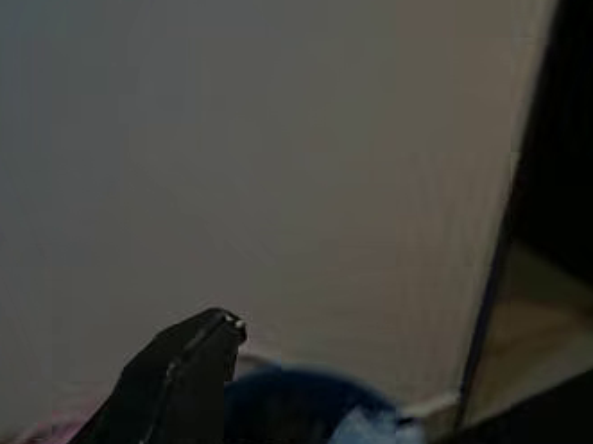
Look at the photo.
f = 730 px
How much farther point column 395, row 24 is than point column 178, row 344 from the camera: 767mm.
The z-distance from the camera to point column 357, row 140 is 909mm.
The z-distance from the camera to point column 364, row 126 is 904mm.
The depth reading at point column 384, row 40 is 867mm.
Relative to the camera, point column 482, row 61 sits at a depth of 953mm.
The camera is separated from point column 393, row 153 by 946mm.
